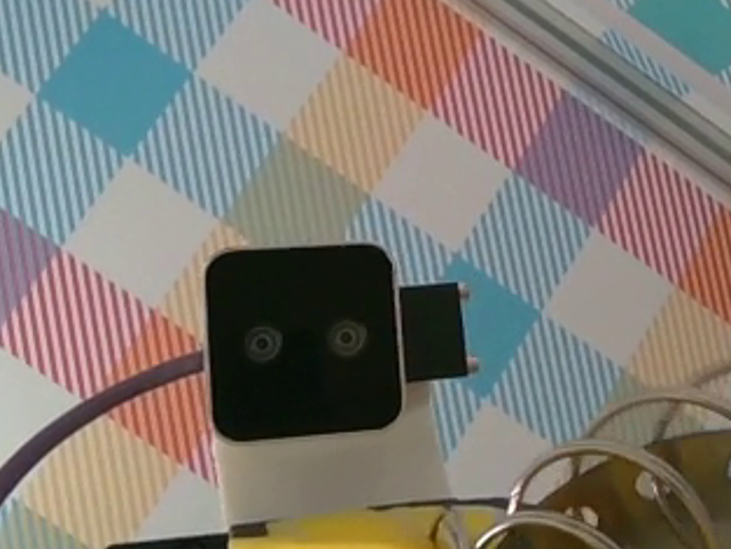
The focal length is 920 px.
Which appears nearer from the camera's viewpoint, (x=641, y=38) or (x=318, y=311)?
(x=318, y=311)

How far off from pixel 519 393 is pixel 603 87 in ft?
0.887

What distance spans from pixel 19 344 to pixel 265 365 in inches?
23.11

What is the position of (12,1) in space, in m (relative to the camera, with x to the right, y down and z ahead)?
(-0.280, -0.219, 0.752)

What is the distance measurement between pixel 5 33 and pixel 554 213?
18.47 inches

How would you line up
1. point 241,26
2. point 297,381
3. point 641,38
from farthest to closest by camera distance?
point 241,26
point 641,38
point 297,381

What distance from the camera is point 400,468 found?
0.202m

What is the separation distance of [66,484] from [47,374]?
8.5 centimetres

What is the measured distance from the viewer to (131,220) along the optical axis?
747 millimetres

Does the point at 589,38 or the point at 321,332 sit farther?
the point at 589,38

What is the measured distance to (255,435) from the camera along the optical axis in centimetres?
19.7

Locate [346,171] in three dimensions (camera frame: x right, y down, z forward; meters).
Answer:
(-0.014, -0.085, 0.765)

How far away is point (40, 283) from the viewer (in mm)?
737

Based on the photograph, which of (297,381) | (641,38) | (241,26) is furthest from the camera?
(241,26)

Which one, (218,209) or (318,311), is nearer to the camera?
(318,311)

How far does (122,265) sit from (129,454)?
148 mm

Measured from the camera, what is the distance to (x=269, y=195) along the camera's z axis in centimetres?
75.8

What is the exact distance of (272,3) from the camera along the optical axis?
0.771 meters

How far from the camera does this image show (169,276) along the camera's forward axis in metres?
0.746

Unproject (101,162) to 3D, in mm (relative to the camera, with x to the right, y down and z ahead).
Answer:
(-208, -90, 749)

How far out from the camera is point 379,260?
0.205 m

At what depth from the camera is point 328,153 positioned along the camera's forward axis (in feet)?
2.509

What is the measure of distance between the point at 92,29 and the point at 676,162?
1.655 ft
